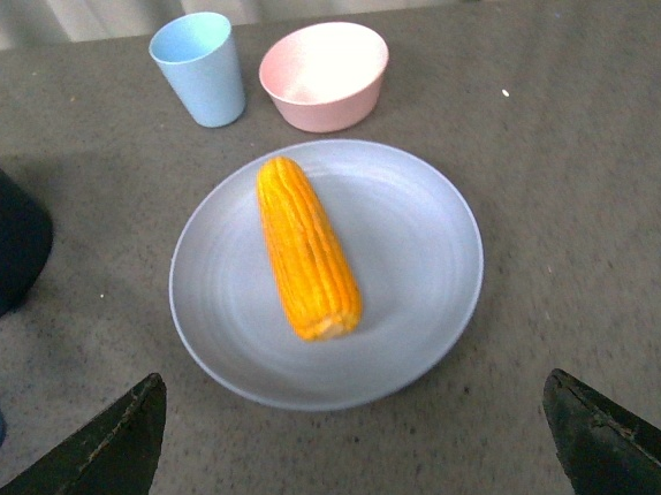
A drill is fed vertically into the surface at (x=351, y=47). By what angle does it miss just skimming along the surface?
About 28 degrees
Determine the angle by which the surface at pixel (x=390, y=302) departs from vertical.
About 90 degrees
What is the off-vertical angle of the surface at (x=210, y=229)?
About 47 degrees
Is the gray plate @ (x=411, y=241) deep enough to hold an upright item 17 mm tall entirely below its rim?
Yes
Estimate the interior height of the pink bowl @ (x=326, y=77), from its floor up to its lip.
About 43 mm
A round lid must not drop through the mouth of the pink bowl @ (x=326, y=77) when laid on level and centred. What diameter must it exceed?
About 110 mm
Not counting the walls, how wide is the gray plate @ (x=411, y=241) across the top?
About 206 mm
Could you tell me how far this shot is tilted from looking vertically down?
About 36 degrees
